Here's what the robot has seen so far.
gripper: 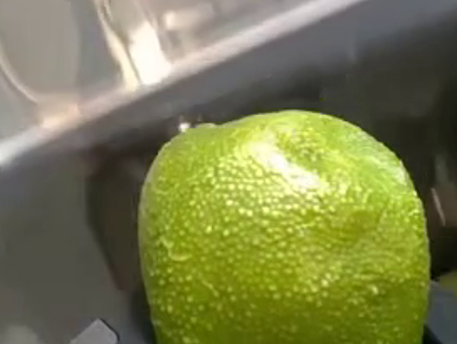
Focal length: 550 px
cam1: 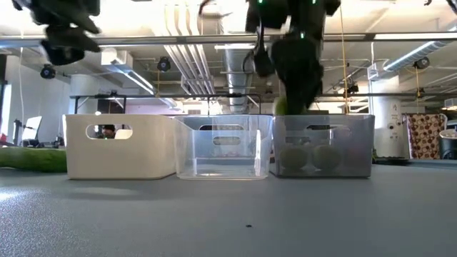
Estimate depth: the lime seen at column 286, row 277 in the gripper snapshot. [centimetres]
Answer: Roughly 6.9 centimeters
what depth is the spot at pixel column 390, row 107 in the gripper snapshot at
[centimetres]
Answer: Roughly 17.6 centimeters
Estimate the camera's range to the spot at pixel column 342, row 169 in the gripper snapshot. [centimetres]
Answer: Roughly 7.6 centimeters
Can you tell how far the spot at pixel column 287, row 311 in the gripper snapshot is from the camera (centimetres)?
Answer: Roughly 6.8 centimeters
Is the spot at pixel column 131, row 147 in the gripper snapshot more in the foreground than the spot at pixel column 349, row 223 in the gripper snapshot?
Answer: No
